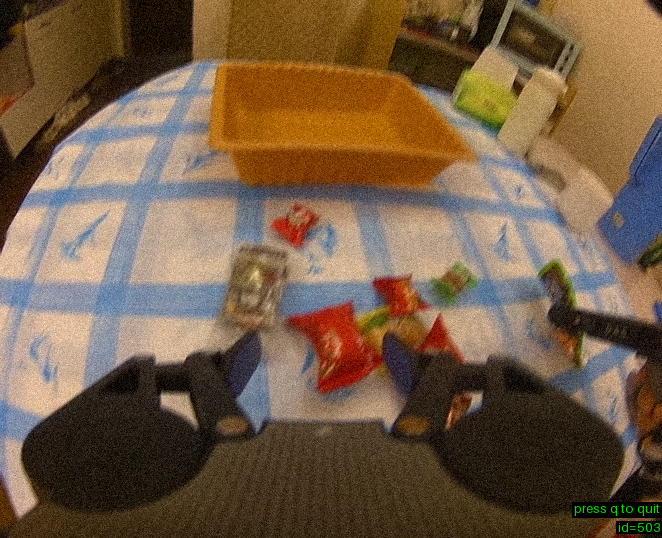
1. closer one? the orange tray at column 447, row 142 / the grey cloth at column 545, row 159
orange tray
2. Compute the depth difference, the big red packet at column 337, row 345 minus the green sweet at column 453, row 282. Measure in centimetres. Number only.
-6.8
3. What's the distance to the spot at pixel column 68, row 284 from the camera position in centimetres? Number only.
19.9
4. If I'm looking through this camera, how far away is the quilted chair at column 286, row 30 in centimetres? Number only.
89.4
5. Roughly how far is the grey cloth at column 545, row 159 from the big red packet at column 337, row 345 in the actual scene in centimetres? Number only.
55.0
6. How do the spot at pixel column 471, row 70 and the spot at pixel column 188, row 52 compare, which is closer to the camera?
spot at pixel column 471, row 70
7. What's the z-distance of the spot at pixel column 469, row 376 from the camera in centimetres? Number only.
8.1
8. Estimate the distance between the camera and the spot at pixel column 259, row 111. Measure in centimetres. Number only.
38.4
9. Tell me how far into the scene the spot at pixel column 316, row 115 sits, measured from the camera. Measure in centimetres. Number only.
40.0
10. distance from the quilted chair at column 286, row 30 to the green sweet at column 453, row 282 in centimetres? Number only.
110.4
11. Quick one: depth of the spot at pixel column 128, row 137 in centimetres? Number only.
31.7
